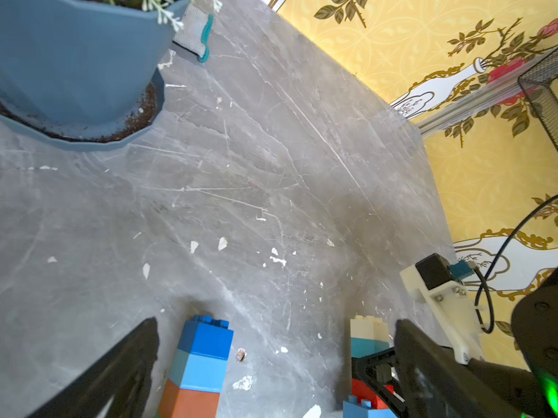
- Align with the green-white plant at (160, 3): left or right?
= left
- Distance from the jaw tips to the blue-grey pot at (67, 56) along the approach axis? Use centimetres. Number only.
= 8.0
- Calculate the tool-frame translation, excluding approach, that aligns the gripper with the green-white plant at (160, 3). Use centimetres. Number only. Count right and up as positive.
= [-5.9, 11.6]
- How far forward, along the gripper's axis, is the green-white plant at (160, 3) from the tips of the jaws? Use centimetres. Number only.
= 9.3
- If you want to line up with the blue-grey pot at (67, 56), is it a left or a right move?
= left
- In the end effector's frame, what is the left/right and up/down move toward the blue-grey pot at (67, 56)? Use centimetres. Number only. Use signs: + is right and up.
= [-10.7, 9.3]
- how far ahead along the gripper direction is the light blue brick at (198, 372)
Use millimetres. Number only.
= 36
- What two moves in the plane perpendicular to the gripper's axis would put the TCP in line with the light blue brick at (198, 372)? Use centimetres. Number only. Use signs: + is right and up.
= [-5.2, -9.0]
